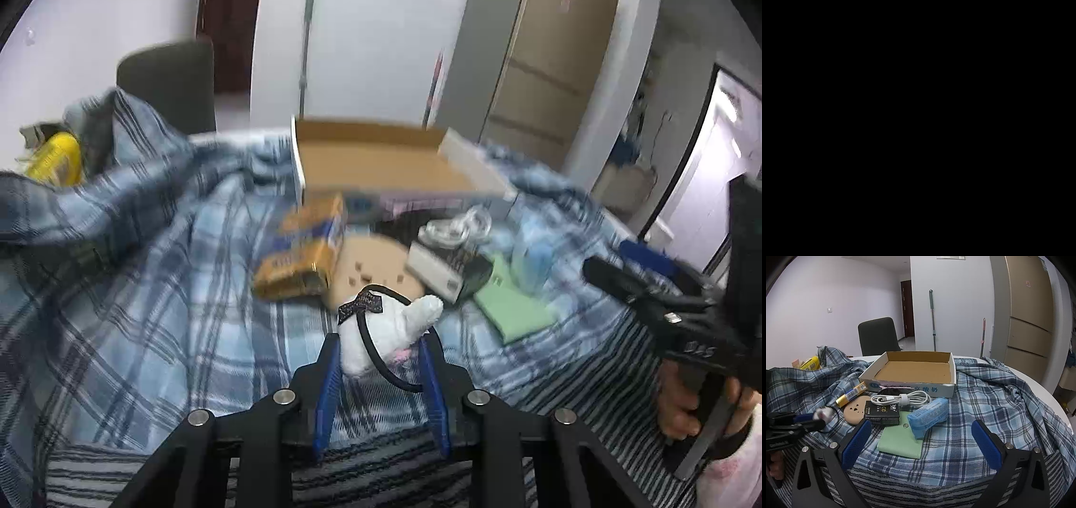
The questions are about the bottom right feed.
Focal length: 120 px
Prompt: Please tell me whether the green pouch near (902, 440) or the open cardboard box near (914, 371) is farther from the camera.
Response: The open cardboard box.

Prompt: What distance is the toy near (822, 414) from the camera at?
Response: 13.9 cm.

Prompt: Along the optical axis, what's the offset from the black box near (882, 413) to the dark chair near (878, 335)?
Response: 81.4 cm.

Prompt: Say which is more distant from the camera: the blue tissue pack near (929, 417) or the gold packet near (851, 394).
Response: The gold packet.

Prompt: Could you estimate how far the spot at (998, 456) is from the camera?
Response: 5.6 cm.

Prompt: Quick one: depth of the spot at (865, 309)?
Response: 193.5 cm.

Prompt: checking depth order, the spot at (856, 328) or the spot at (848, 417) nearer the camera?
Response: The spot at (848, 417).

